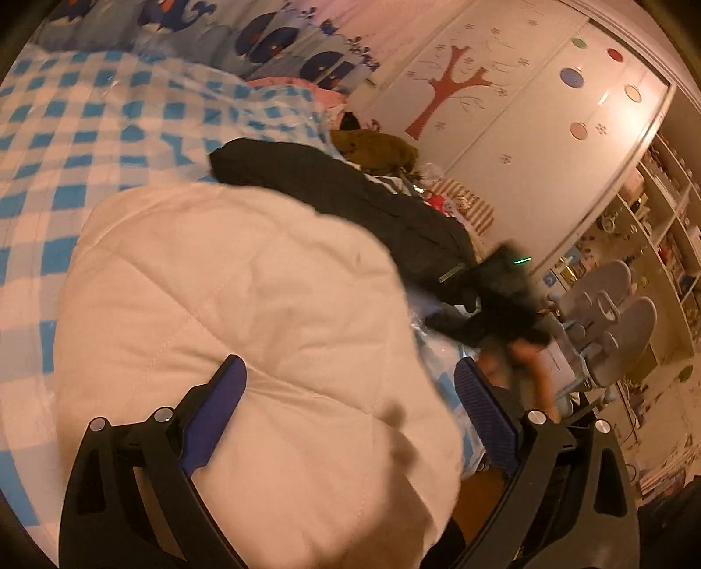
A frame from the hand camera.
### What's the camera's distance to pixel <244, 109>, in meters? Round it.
0.71 meters.

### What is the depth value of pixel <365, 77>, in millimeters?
1102 millimeters.

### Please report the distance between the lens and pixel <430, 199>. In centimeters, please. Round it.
104 centimeters.

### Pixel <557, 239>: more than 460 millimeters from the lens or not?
Yep.

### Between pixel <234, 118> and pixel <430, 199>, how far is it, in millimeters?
794 millimeters.

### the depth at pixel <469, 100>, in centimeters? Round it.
105 centimeters.

